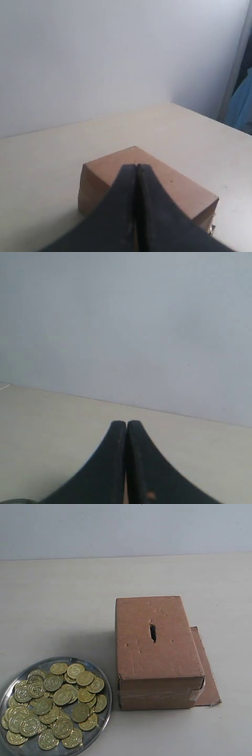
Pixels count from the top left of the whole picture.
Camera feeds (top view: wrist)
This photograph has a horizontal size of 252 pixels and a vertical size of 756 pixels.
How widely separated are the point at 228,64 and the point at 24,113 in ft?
3.535

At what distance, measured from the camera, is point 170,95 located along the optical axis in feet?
3.696

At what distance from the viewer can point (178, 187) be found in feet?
1.391

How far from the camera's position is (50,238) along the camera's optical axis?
1.428 feet

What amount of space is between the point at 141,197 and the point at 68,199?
0.461m

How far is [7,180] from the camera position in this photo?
21.67 inches

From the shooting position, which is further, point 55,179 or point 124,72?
point 124,72

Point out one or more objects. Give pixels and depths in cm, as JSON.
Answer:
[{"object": "box", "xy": [179, 189], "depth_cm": 41.9}]

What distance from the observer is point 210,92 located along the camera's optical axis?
1.355m

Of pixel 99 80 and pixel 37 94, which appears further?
pixel 99 80

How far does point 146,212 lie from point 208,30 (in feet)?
3.831

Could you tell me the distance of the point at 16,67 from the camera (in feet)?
2.120

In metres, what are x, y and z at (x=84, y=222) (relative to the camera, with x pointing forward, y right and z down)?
(0.073, -0.011, 0.026)

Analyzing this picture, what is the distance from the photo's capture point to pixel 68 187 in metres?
0.552

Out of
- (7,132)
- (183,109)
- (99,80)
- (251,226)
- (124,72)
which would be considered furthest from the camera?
(183,109)

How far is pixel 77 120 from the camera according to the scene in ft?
2.767

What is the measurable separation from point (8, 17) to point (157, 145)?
0.504 m

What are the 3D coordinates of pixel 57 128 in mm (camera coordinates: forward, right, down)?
(793, -205, 7)
